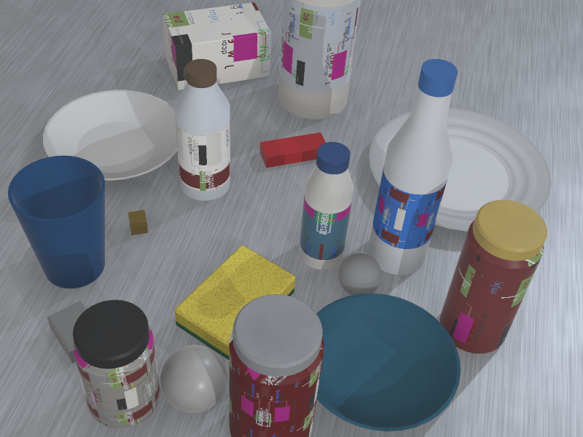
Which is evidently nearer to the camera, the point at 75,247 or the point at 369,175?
the point at 75,247

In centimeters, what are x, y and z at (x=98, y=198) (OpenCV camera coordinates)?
(-17.1, -1.8, 69.1)

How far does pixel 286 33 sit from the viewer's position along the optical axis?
891mm

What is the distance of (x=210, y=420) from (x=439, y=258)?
0.967ft

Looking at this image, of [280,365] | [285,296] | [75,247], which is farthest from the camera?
[75,247]

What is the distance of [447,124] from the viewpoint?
94.3 centimetres

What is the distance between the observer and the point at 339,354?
717 mm

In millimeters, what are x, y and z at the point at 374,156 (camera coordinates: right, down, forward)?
(95, -70, 887)

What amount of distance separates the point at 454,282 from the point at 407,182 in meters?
0.098

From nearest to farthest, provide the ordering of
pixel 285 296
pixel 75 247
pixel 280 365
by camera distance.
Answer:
pixel 280 365 < pixel 285 296 < pixel 75 247

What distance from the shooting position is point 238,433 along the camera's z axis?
2.054 feet

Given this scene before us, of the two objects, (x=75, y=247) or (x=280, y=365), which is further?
(x=75, y=247)

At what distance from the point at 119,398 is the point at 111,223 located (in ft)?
0.810

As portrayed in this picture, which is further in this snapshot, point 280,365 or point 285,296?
point 285,296

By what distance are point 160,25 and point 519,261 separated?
2.118 ft

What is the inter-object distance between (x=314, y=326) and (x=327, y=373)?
0.150 meters

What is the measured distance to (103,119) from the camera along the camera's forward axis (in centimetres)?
92.2

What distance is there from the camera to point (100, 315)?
60.9cm

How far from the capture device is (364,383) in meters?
0.697

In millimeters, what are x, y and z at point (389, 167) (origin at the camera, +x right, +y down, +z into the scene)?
(89, -46, 709)

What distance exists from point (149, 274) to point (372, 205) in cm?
25.5

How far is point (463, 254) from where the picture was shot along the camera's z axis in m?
0.669

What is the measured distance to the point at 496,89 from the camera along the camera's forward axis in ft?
3.332
